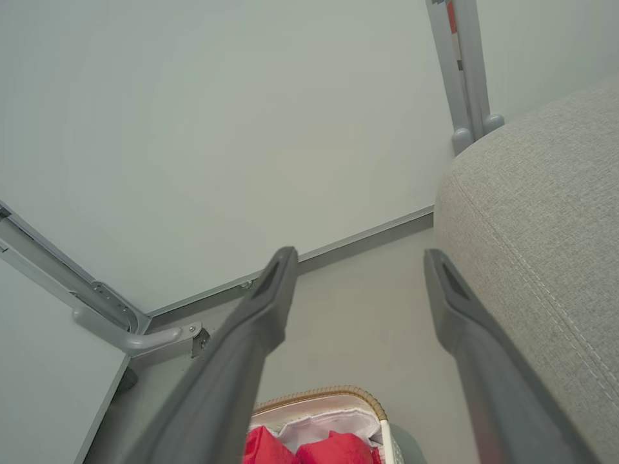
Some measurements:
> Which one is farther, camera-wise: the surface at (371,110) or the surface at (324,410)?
The surface at (371,110).
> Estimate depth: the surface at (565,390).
0.175 metres.
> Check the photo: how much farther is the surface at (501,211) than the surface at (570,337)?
0.090 metres.
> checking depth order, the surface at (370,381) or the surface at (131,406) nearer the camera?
The surface at (370,381).
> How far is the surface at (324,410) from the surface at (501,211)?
0.353 metres.
